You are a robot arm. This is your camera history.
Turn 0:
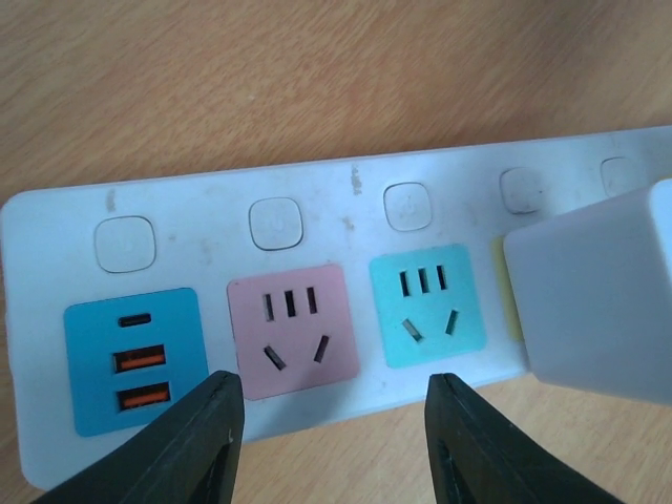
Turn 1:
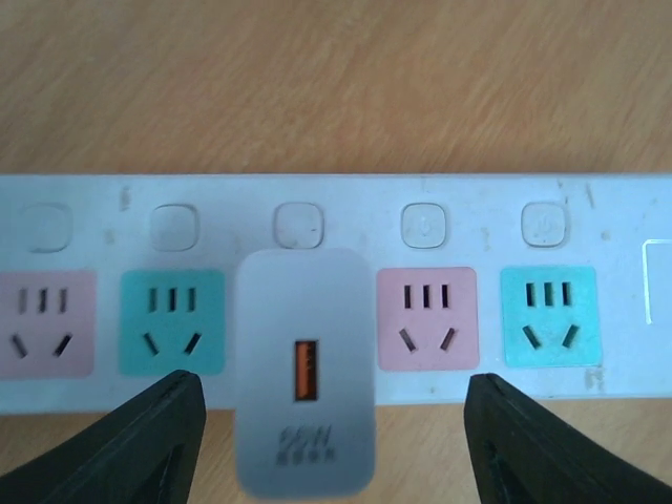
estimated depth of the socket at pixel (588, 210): 140 millimeters
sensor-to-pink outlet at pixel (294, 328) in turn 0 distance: 117 millimeters
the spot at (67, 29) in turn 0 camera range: 146 millimeters
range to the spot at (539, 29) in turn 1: 177 millimeters
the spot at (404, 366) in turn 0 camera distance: 122 millimeters
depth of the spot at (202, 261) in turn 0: 115 millimeters
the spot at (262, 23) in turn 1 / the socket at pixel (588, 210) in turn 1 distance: 146 millimeters
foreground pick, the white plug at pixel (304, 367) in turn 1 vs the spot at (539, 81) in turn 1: the white plug at pixel (304, 367) in turn 1
